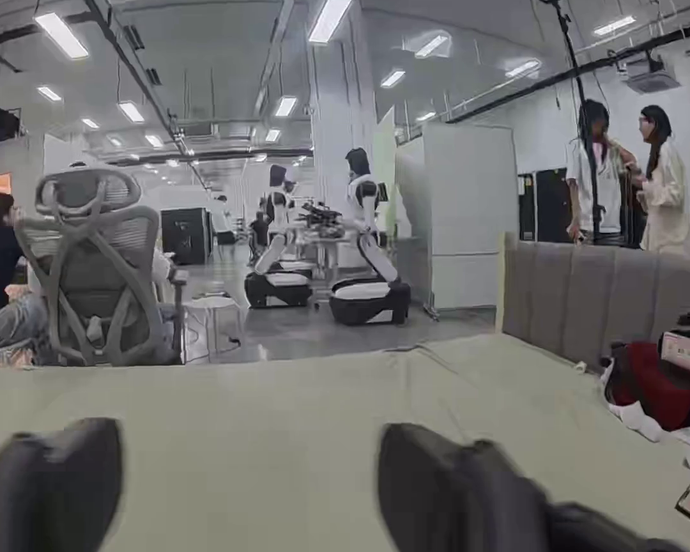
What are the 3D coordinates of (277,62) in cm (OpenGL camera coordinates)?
(-111.0, 416.1, -624.3)

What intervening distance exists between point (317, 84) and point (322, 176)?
5.306 ft

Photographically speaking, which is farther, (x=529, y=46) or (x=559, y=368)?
(x=529, y=46)

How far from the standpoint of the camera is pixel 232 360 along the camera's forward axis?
236.8cm

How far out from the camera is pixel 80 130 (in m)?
5.819

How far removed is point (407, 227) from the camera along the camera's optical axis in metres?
3.802

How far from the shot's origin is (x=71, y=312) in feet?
3.285

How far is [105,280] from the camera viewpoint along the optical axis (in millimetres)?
1040

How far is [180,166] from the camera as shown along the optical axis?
7007mm

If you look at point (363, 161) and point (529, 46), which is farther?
point (529, 46)

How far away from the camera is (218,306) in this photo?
2.096 m

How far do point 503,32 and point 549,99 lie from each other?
5.659 feet

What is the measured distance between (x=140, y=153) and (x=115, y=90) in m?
1.552

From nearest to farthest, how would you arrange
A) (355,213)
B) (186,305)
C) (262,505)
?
(262,505) → (186,305) → (355,213)

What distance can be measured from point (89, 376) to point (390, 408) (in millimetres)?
866

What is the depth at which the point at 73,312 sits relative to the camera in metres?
1.003

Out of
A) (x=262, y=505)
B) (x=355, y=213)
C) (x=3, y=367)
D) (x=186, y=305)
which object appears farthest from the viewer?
(x=355, y=213)

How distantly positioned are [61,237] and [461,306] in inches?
128.80

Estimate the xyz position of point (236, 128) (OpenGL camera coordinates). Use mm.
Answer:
(-2297, 3336, -7437)

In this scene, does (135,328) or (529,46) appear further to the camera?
(529,46)

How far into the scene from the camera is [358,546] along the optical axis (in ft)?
1.385

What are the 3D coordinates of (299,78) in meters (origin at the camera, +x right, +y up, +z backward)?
(-0.755, 4.050, -6.744)

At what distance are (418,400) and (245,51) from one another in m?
7.490
